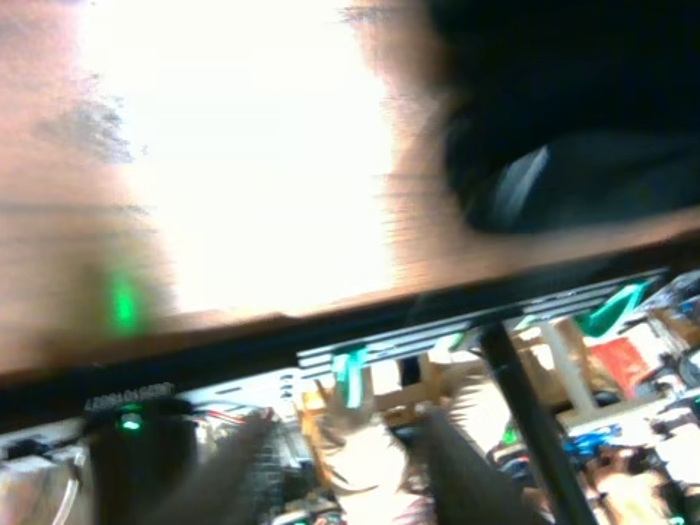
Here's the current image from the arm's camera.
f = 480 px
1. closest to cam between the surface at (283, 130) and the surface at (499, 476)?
the surface at (499, 476)
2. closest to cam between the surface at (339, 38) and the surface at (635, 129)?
the surface at (339, 38)
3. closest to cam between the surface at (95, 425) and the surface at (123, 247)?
the surface at (123, 247)
